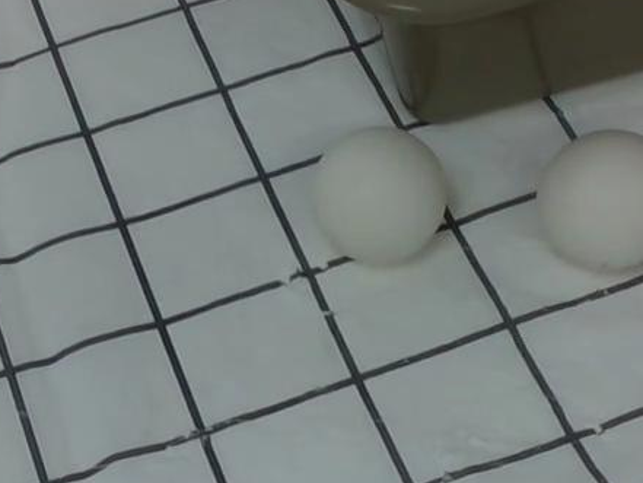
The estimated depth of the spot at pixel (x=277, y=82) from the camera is 45.0 cm.
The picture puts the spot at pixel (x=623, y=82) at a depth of 44.6 cm.
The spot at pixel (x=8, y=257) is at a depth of 41.0 cm.
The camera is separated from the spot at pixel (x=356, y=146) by 39.2 cm.
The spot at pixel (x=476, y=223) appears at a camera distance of 41.5 cm.
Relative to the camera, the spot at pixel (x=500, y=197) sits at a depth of 42.0 cm.
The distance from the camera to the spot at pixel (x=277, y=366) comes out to 38.6 cm.
